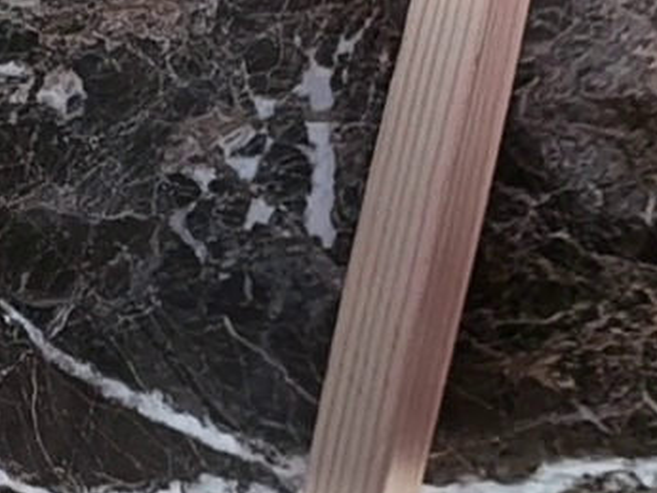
Of the spot at [320, 16] and the spot at [10, 29], the shallower in depth is the spot at [320, 16].
The spot at [119, 271] lies at roughly 14.8 centimetres from the camera.
The distance between the lens and the spot at [553, 410] is 12.2 centimetres.
From the viewpoint of this photo, the spot at [429, 349] is 12.5 centimetres away.
